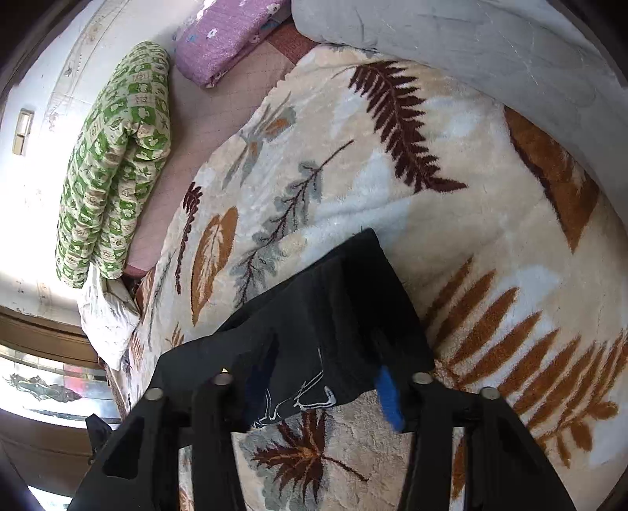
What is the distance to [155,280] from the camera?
0.494 meters

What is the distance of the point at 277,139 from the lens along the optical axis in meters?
0.268

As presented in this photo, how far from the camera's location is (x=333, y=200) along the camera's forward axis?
188 millimetres

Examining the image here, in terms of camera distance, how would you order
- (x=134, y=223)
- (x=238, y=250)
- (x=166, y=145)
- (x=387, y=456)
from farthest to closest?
(x=134, y=223) > (x=166, y=145) > (x=238, y=250) > (x=387, y=456)

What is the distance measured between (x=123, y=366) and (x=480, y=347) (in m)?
0.993

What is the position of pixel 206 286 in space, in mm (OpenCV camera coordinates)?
(-153, 22, 297)

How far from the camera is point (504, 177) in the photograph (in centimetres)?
10.8

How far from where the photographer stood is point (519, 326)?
0.091 metres

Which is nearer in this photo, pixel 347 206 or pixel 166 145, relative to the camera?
pixel 347 206

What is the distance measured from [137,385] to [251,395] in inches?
28.62

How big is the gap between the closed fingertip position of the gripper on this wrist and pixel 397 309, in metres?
0.044

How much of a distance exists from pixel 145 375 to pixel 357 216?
0.620 m

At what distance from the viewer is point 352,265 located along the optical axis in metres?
0.148

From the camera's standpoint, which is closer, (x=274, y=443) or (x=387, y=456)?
(x=387, y=456)

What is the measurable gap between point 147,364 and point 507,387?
0.644 m

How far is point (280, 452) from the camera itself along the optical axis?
0.166m

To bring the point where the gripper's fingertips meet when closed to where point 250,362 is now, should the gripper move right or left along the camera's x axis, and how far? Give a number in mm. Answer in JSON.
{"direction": "left", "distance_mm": 28}

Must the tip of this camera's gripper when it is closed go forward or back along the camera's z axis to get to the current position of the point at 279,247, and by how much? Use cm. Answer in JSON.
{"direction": "forward", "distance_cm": 7.5}

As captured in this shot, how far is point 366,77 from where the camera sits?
19.4 centimetres

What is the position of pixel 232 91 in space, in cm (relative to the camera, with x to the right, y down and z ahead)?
(-15.3, -31.1, 31.6)

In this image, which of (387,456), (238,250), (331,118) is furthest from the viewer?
(238,250)

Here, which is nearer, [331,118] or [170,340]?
[331,118]

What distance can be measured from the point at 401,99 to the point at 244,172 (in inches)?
8.87

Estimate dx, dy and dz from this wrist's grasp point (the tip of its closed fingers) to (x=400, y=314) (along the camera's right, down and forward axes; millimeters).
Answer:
(44, -12, -1)

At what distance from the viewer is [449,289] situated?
12.1 centimetres

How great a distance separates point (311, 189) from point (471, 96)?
165 mm

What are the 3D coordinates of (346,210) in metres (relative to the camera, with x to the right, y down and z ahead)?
(0.020, -0.045, 0.178)
